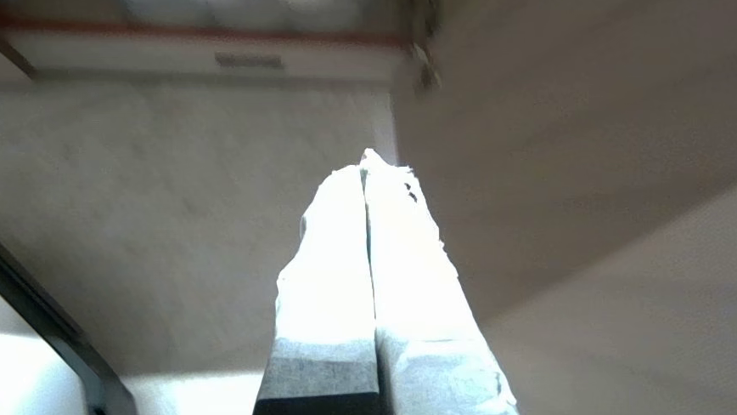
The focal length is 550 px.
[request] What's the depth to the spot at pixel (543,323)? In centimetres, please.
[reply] The depth of the spot at pixel (543,323) is 36.3 centimetres.
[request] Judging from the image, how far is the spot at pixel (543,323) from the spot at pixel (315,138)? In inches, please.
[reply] The estimated distance from the spot at pixel (315,138) to the spot at pixel (543,323) is 16.1 inches.
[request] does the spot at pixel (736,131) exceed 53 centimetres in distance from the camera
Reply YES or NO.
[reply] NO.
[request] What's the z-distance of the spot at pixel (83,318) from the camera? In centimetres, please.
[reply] From where the picture was taken, the spot at pixel (83,318) is about 60.3 centimetres away.
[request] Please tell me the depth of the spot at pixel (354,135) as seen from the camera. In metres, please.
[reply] The camera is separated from the spot at pixel (354,135) by 0.704 metres.
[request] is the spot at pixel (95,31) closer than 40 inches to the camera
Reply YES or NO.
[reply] YES.
